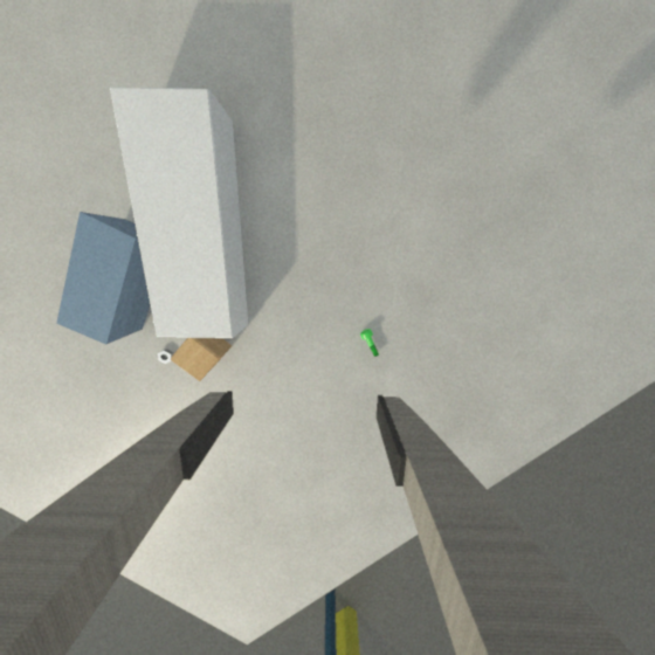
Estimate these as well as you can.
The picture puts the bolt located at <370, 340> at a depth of 197 millimeters.
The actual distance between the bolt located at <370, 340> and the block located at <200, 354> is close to 125 millimeters.
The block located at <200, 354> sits 180 millimeters from the camera.
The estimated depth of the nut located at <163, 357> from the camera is 207 millimeters.
